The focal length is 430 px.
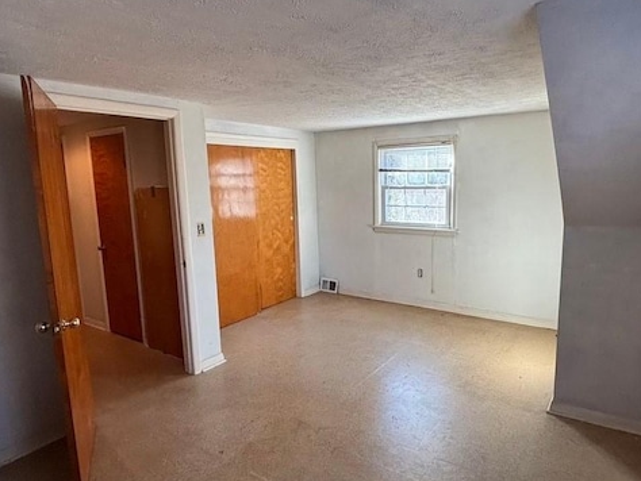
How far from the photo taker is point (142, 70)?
2.35 meters

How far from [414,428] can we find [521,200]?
262cm

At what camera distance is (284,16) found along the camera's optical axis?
1565 mm

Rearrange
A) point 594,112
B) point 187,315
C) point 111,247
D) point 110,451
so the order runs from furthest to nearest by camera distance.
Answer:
1. point 111,247
2. point 187,315
3. point 110,451
4. point 594,112

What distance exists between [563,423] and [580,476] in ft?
1.67

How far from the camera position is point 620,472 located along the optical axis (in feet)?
6.95

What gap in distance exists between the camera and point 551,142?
3898 mm

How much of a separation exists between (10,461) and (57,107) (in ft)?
6.74

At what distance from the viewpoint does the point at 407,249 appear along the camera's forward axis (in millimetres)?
5035

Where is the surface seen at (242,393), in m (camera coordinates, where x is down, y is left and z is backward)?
(1.13, 0.56, -3.16)

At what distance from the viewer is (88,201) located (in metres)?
4.41

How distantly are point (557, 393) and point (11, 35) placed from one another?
345cm

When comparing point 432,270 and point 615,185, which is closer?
point 615,185

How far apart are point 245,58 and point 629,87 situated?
66.4 inches

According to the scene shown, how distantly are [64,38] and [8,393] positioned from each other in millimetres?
1991

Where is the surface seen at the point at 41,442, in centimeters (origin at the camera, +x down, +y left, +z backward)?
(123, 168, -267)

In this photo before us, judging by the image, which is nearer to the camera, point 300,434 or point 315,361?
point 300,434

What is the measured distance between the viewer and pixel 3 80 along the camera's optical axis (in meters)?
2.40

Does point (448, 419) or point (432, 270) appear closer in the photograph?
point (448, 419)

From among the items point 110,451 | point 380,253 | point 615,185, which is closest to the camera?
point 615,185

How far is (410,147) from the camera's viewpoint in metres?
4.81

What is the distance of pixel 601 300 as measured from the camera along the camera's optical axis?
2.51 m

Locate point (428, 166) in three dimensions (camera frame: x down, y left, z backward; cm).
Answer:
(-83, -122, -474)
